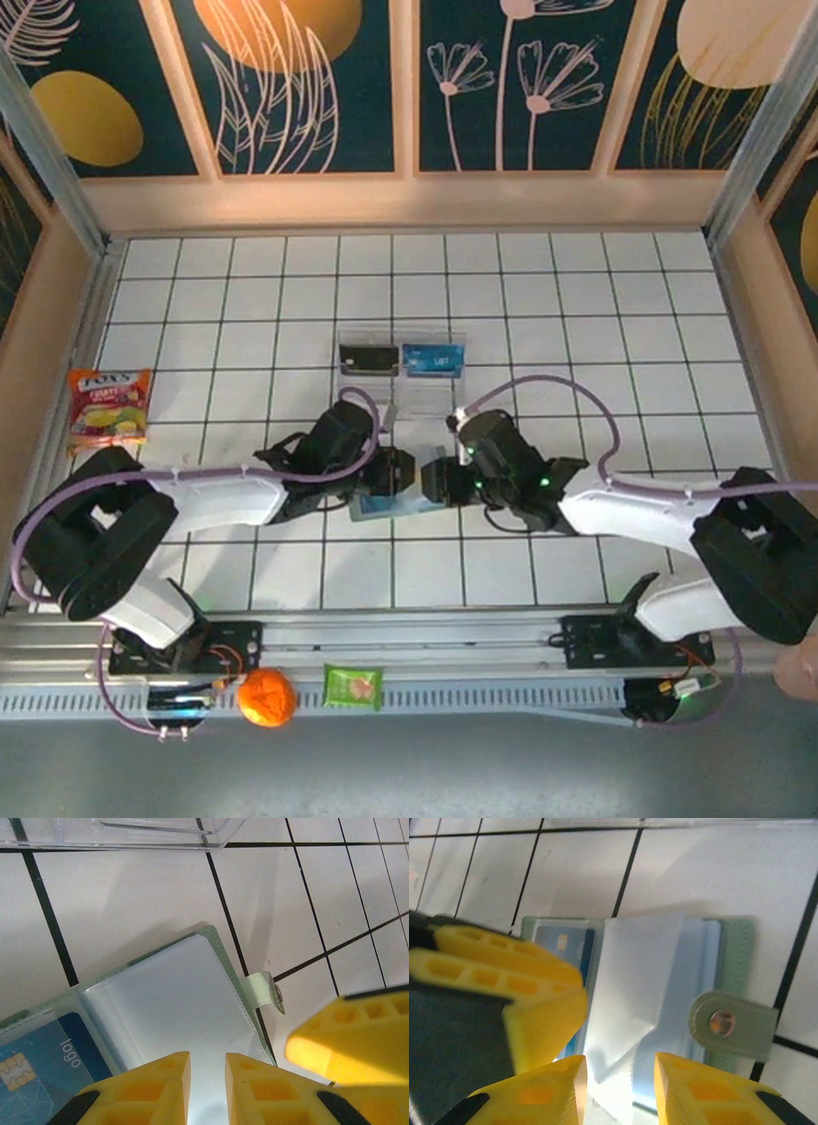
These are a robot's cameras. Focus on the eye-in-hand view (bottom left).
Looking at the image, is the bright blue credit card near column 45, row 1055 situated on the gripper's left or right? My answer: left.
